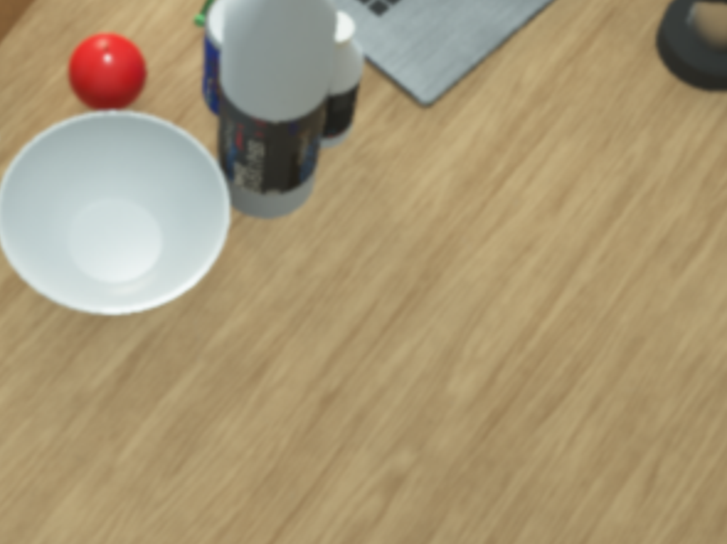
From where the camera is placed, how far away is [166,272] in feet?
4.44

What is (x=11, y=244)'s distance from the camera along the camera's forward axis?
1.31 m

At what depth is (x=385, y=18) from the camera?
1496mm

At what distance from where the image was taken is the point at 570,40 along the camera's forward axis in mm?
1521

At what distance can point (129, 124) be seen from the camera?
136.8 cm

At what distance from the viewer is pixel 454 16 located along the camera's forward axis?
150.6 centimetres
